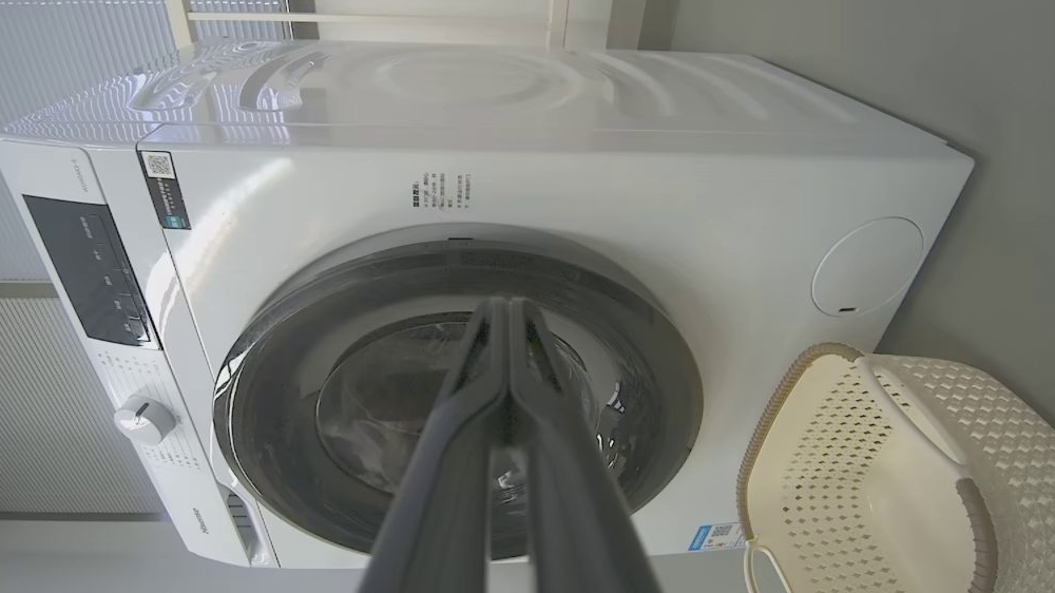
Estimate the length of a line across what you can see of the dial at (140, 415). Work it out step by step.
True size ≈ 5.4 cm
Edge pixels: (125, 400), (164, 439)
Apparent size = √((164 − 125)² + (439 − 400)²) = 55 px
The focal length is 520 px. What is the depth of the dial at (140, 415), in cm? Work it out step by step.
Depth = focal length × true size ÷ apparent size = 520 × 5.4 ÷ 55 = 51.1 cm
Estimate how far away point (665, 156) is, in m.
0.39
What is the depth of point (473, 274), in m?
0.38
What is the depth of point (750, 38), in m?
0.74
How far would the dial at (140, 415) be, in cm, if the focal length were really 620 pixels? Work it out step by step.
Depth = focal length × true size ÷ apparent size = 620 × 5.4 ÷ 55 = 60.9 cm
